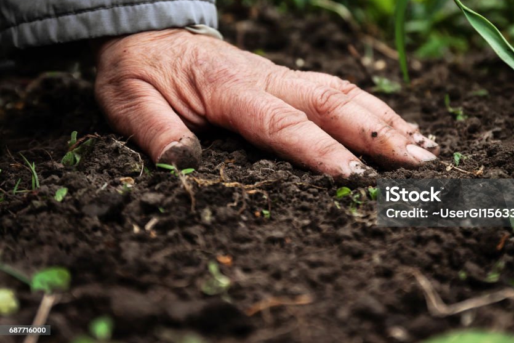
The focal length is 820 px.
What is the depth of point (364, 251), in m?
0.386
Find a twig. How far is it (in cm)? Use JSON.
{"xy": [457, 306], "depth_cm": 35.4}
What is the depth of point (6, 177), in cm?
45.6
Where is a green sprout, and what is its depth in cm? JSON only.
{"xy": [175, 169], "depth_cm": 42.8}
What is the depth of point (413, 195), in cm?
42.5
